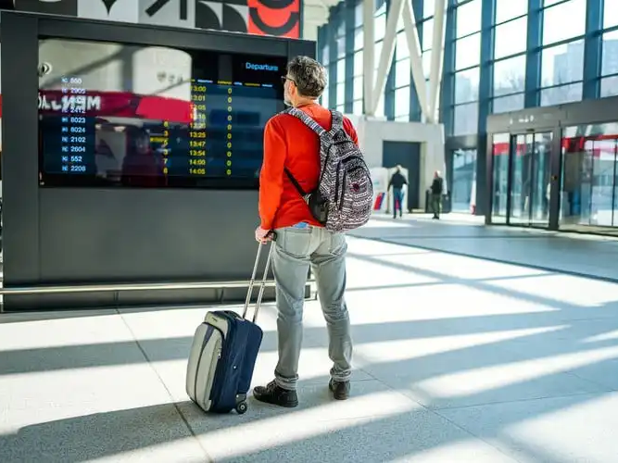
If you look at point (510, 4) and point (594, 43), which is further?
point (510, 4)

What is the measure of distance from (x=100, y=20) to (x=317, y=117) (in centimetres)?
351

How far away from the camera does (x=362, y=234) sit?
1649cm

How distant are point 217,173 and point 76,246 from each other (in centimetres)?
147

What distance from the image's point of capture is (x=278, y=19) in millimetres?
12458

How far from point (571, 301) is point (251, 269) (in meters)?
3.26

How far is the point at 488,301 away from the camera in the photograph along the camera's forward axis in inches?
288

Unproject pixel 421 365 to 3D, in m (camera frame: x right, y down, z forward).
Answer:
(0.74, 0.88, 4.70)

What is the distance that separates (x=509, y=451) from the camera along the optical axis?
10.4 feet

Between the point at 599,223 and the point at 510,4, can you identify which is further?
the point at 510,4

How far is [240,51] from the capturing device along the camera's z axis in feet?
22.4

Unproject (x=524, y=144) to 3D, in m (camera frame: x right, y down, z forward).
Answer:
(5.95, -2.39, 19.75)

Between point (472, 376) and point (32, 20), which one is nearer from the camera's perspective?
point (472, 376)

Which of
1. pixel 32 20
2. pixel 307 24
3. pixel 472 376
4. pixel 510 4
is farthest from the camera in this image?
pixel 307 24

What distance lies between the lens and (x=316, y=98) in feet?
12.6

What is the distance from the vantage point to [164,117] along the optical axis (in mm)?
6621

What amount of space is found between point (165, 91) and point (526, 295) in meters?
4.30

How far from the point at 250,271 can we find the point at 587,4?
19.0m

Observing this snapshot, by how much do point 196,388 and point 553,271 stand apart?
7.25 metres

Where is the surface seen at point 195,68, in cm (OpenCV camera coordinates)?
(-106, -154, 671)

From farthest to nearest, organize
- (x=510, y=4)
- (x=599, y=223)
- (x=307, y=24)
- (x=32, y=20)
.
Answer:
(x=307, y=24)
(x=510, y=4)
(x=599, y=223)
(x=32, y=20)

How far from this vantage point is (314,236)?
12.2ft

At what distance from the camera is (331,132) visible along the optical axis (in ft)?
12.0
